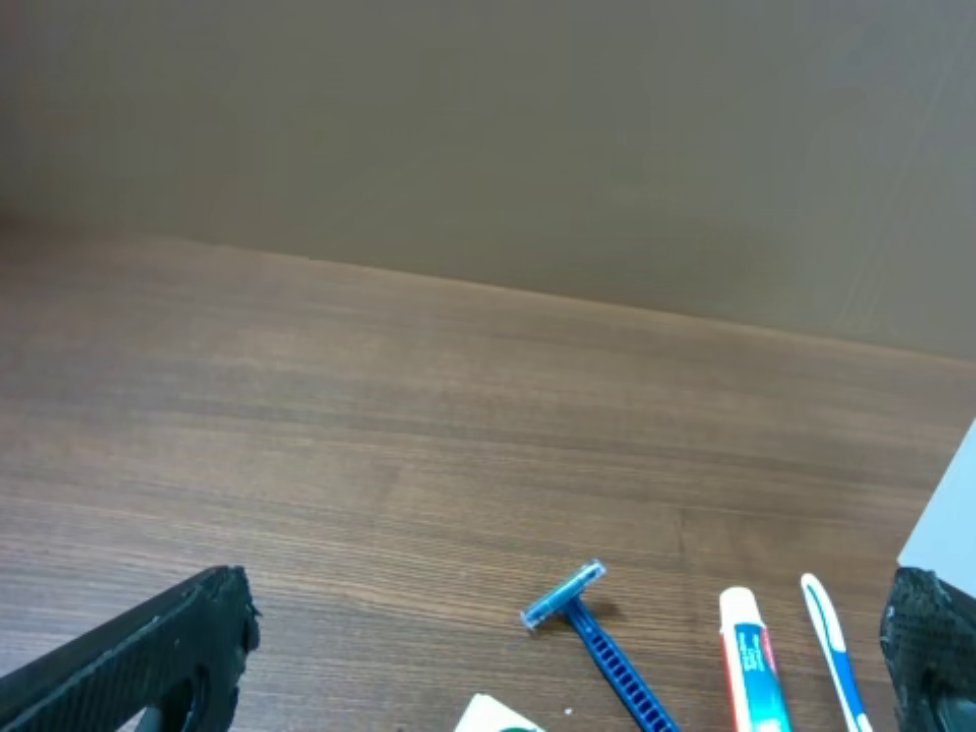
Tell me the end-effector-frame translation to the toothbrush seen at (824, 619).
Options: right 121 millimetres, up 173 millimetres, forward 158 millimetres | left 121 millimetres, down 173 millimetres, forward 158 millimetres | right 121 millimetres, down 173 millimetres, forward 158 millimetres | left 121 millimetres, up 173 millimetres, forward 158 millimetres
right 121 millimetres, down 173 millimetres, forward 158 millimetres
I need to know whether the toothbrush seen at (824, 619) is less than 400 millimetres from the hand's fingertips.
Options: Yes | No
Yes
